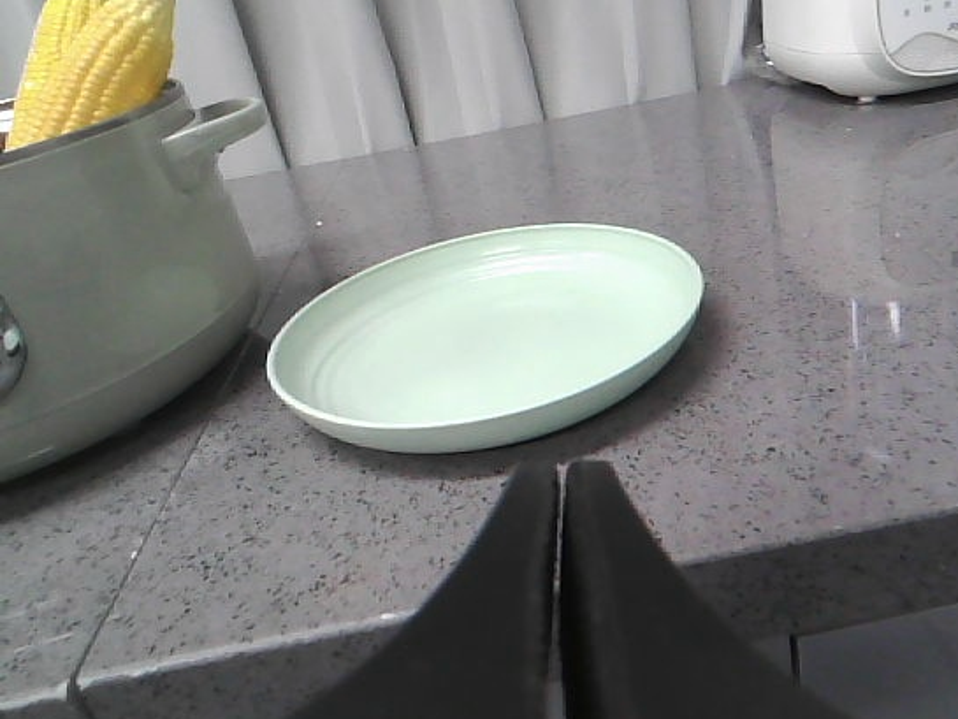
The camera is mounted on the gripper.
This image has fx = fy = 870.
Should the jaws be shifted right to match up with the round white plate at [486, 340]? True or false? False.
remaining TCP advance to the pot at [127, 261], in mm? Only counting the approach direction, the pot at [127, 261] is forward of the fingertip plane by 256 mm.
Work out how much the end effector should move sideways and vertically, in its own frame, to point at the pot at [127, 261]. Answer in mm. To line the gripper up with the pot at [127, 261] in its own frame, it should move 181 mm left and 42 mm down.
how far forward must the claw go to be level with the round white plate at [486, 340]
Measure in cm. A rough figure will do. Ignoring sideways offset, the round white plate at [486, 340] is ahead of the fingertips along the gripper's axis by 29 cm.
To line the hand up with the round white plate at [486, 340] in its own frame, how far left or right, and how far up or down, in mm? To line the gripper up with the round white plate at [486, 340] in its own frame, it should move 33 mm left and 93 mm down.
